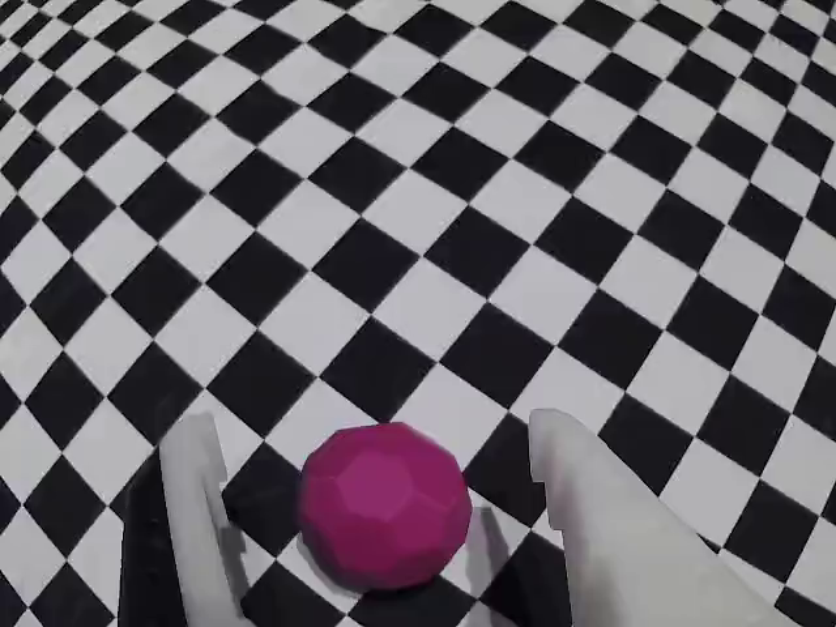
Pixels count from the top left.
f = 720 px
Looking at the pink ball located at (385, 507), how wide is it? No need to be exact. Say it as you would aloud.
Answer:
Thirty-three millimetres.
